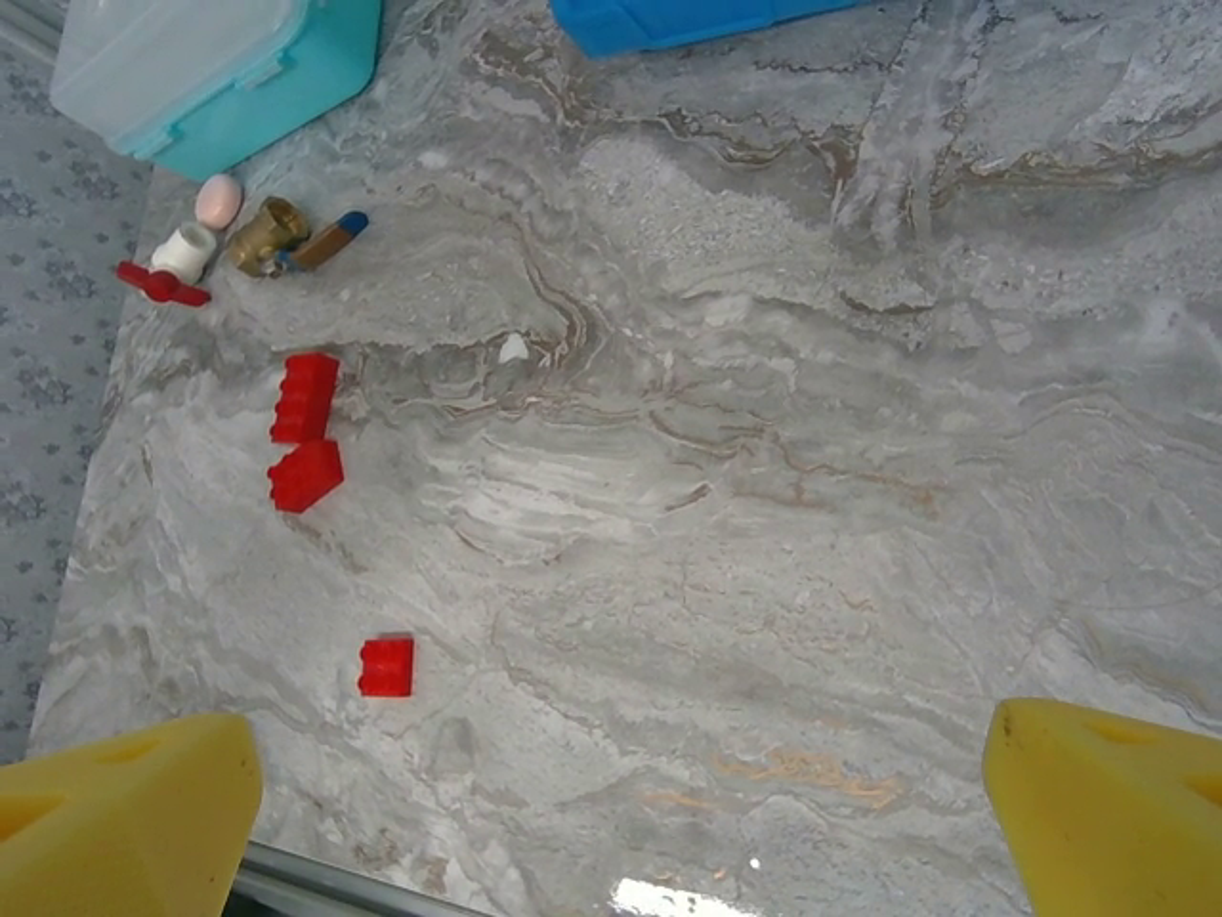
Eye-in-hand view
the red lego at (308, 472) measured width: 36 millimeters
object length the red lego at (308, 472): 55 millimeters
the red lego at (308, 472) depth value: 482 millimeters
